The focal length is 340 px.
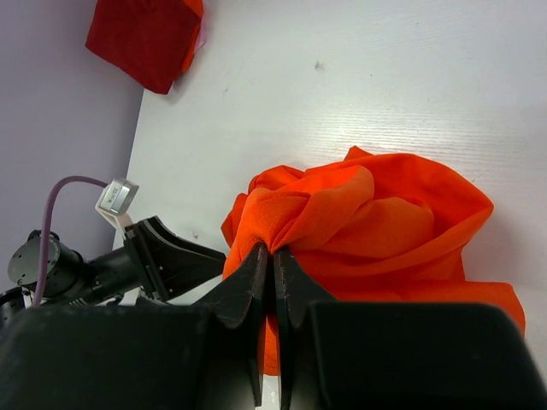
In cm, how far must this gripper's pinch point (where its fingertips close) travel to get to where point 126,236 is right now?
30.3

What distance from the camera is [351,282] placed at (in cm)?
17.8

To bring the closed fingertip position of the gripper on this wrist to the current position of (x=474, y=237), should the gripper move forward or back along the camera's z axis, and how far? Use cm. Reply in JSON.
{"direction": "forward", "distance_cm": 20.3}

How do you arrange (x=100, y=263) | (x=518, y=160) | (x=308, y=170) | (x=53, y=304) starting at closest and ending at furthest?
(x=518, y=160), (x=53, y=304), (x=100, y=263), (x=308, y=170)

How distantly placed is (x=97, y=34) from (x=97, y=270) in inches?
19.20

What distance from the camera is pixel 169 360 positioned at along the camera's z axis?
3.7 cm

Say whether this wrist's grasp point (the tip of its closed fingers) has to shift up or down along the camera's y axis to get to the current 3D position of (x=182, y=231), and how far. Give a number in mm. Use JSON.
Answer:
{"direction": "down", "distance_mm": 33}

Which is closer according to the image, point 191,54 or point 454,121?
point 454,121

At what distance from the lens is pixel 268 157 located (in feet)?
1.76

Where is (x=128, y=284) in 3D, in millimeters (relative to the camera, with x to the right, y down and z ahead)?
(-174, 99, 411)

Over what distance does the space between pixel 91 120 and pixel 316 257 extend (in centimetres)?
75.4

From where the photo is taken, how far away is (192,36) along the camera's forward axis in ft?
2.16

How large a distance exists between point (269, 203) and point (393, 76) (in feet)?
1.18

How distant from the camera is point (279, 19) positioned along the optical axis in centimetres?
56.1

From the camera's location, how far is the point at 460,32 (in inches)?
15.20

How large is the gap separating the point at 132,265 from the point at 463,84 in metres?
0.44

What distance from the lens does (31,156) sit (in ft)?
2.20

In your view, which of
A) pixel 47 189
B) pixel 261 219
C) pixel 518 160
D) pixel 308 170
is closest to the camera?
pixel 261 219

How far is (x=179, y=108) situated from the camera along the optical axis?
0.70m

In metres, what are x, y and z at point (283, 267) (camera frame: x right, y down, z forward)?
(0.004, 0.021, 0.109)

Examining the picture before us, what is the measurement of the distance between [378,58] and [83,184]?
2.184 feet

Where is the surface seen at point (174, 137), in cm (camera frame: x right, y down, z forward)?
(-19.9, -13.6, 69.7)

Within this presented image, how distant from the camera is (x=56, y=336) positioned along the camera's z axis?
0.105 ft

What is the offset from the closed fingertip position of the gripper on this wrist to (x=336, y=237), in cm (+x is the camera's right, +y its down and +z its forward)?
(3.4, -0.3, 2.6)

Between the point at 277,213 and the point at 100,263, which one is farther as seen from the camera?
the point at 100,263

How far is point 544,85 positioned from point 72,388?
44.1 centimetres

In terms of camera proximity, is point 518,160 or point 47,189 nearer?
point 518,160
